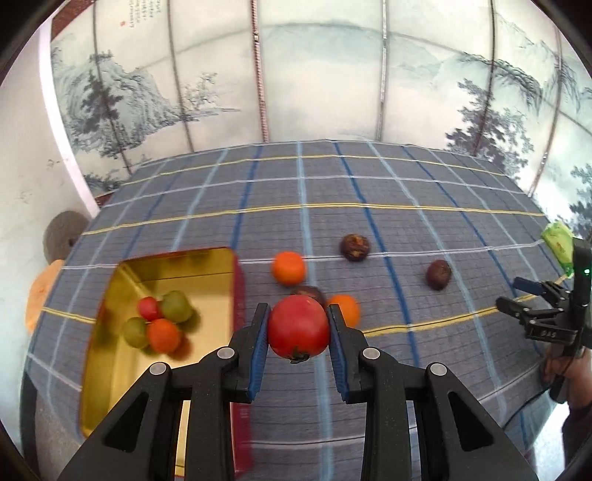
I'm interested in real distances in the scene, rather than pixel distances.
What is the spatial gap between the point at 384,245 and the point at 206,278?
247 millimetres

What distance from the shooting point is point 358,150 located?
0.554 metres

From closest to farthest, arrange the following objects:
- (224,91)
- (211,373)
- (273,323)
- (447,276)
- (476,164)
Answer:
(211,373), (273,323), (447,276), (476,164), (224,91)

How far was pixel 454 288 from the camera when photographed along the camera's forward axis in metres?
0.248

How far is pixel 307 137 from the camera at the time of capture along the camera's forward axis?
0.896 meters

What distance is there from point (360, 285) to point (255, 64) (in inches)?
35.15

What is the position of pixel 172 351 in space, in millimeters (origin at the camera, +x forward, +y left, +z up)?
(208, 139, -113)

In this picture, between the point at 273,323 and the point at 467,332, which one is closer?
the point at 273,323

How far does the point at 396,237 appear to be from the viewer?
31.7cm

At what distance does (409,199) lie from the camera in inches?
15.25

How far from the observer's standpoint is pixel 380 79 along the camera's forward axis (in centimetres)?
68.4

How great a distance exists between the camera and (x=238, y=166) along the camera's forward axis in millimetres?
503

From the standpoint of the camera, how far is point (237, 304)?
21.0 cm

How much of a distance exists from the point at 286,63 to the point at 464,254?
86.4 centimetres

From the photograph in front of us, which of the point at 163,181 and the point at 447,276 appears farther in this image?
the point at 163,181

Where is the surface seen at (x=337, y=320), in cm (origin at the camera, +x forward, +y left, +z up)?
(9.8, -1.8, -3.2)

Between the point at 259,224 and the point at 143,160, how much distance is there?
1.247m

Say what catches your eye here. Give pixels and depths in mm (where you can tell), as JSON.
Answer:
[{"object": "cloth", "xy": [370, 192], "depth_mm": 401}, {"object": "red tomato", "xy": [298, 326], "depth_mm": 97}, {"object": "tin", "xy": [110, 355]}]
